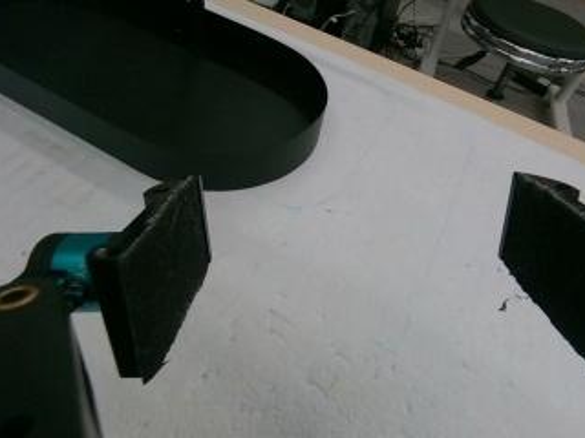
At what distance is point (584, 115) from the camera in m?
1.660

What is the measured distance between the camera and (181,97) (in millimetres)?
303

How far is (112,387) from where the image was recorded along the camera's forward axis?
0.170 metres

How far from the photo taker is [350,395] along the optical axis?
0.177 m

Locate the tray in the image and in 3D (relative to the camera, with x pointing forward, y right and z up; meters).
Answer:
(238, 156), at (0.231, -0.030, 0.036)

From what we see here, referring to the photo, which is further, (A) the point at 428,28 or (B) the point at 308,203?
(A) the point at 428,28

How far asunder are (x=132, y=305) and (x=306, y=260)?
0.154m

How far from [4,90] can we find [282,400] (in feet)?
0.867

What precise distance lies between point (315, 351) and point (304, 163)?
0.436 ft

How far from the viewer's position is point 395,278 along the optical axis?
22.1cm

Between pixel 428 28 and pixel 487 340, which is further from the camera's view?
pixel 428 28

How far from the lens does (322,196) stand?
0.843 feet

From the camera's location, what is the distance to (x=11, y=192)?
0.229 meters

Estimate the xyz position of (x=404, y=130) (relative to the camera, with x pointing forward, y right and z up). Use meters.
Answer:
(0.317, 0.092, 0.072)

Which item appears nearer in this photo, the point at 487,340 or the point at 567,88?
the point at 487,340

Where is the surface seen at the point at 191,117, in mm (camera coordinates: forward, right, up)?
(289, -71, 72)

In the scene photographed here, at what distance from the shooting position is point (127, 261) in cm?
7.1

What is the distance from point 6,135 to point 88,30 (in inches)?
5.55
